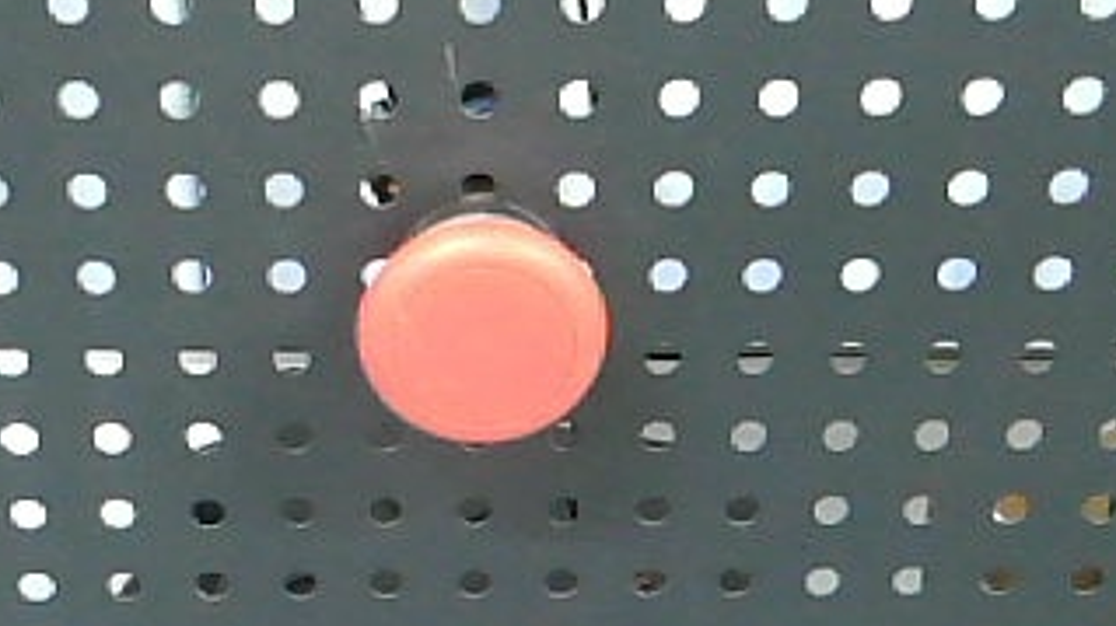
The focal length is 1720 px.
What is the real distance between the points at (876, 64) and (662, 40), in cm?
3.4
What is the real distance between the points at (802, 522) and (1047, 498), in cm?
4.4
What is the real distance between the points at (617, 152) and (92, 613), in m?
0.129
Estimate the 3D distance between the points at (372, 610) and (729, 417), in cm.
7.5
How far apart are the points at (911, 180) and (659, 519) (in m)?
0.075
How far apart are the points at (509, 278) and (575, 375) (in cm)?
2.0
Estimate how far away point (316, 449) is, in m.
0.299
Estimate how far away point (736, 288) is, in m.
0.284
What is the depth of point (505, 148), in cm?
27.4
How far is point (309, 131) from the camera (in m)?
0.274
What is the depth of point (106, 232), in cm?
28.0
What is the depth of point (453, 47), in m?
0.268
